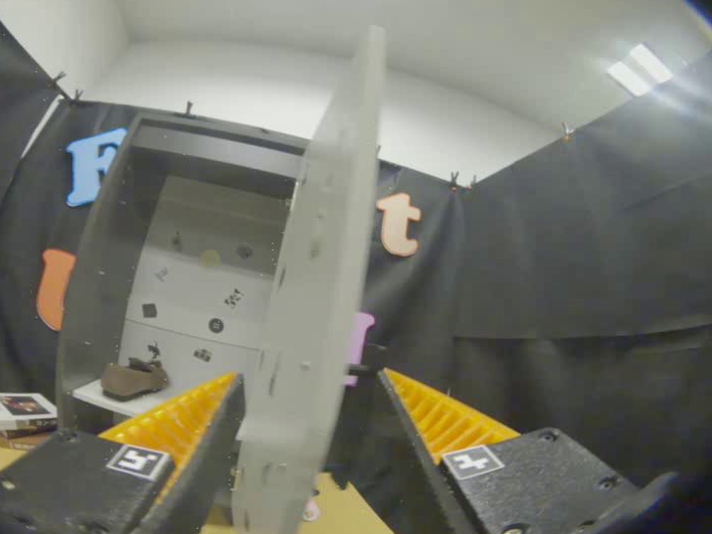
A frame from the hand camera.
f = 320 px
From the viewpoint of this photo, the spot at pixel (216, 312) is 0.733 metres away.
Judging by eye, the spot at pixel (446, 342) is 1.141 metres from the camera.
The 3D distance between the spot at pixel (249, 279) and the spot at pixel (216, 312) comes to 0.128 metres.
Checking the spot at pixel (134, 359) against the spot at pixel (206, 195), the one with less depth is the spot at pixel (134, 359).
From the lens, the spot at pixel (249, 279) is about 0.777 metres away.
